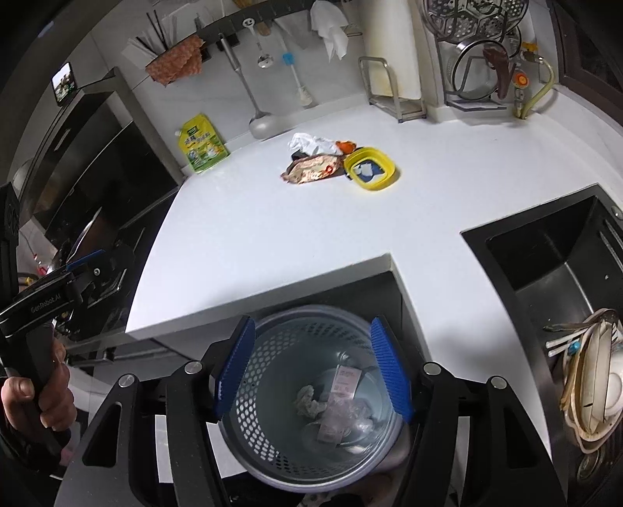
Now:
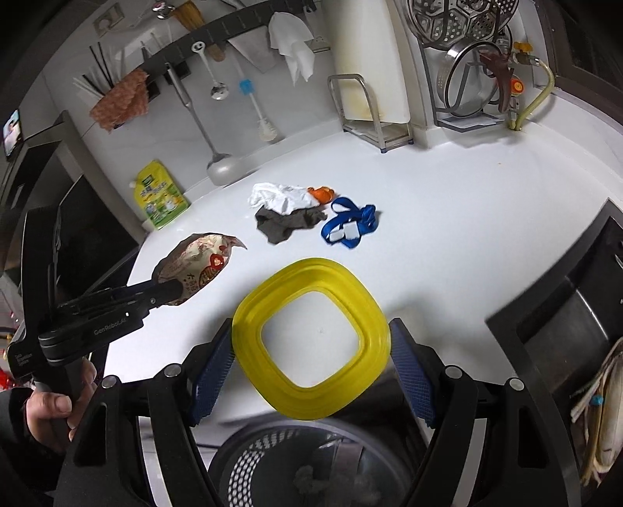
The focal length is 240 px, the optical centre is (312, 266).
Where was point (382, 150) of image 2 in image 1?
[399, 121]
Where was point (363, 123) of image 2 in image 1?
[385, 98]
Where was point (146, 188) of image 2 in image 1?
[190, 137]
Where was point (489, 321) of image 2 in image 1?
[465, 234]
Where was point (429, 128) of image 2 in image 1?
[439, 106]
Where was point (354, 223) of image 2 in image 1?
[370, 165]
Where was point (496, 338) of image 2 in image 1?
[470, 248]
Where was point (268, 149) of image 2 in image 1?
[303, 112]
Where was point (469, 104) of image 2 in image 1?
[476, 90]
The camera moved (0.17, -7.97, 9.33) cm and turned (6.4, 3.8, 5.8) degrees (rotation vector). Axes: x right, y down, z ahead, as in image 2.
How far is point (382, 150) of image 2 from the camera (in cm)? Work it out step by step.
Match in image 1: (399, 121)
Lens distortion: too large to triangulate
Depth ≈ 42.5 cm
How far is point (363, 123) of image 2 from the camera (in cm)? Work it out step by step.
Match in image 1: (385, 98)
Lens distortion: too large to triangulate
Depth ≈ 49.5 cm
